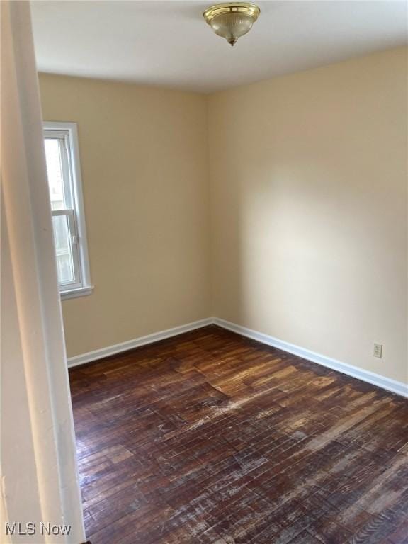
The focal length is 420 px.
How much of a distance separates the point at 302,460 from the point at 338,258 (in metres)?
1.62

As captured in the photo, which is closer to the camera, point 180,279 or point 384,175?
point 384,175

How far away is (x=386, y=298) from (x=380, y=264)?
0.26m

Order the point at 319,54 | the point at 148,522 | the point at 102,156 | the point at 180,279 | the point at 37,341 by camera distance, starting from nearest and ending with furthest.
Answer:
1. the point at 37,341
2. the point at 148,522
3. the point at 319,54
4. the point at 102,156
5. the point at 180,279

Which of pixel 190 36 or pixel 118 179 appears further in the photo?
pixel 118 179

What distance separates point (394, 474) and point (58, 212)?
10.2 feet

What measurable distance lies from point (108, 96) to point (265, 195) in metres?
1.65

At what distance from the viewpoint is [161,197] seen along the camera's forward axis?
4137mm

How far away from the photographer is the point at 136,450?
259 cm

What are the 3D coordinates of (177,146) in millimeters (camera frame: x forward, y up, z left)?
(4172, 1252, 264)

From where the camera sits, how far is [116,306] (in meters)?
4.01

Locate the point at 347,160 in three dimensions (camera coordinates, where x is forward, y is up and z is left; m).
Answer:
(3.20, 0.85, -1.10)

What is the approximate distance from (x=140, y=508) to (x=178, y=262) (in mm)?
2619

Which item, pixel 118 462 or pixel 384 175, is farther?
pixel 384 175

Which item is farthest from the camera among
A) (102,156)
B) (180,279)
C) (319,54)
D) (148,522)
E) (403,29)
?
(180,279)

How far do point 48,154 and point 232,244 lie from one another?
195 cm

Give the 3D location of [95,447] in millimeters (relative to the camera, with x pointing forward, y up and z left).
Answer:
(2643, -1106, 681)

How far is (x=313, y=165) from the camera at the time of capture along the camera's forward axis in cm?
345

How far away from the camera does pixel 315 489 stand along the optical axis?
2.20 m

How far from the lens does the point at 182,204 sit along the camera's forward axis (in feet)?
14.1

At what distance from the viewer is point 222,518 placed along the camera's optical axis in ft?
6.68

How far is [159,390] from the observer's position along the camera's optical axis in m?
3.33

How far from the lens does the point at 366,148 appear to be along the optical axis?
3064 mm
